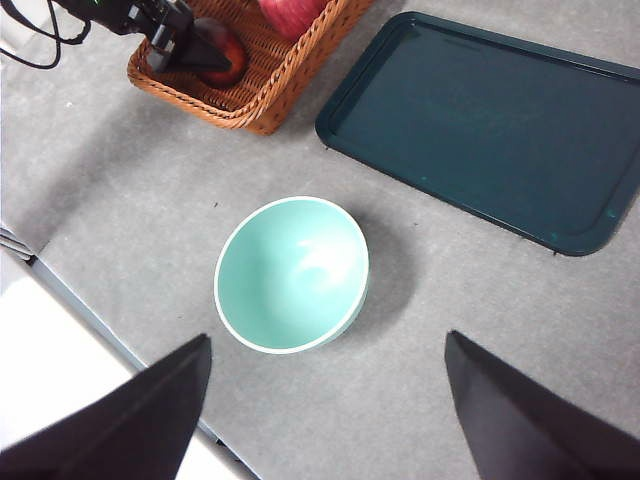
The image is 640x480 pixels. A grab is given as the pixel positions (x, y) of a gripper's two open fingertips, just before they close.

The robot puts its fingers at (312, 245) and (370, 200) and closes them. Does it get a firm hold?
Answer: Yes

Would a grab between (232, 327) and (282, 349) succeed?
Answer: No

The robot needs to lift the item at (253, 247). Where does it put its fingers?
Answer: [[236, 365], [284, 300]]

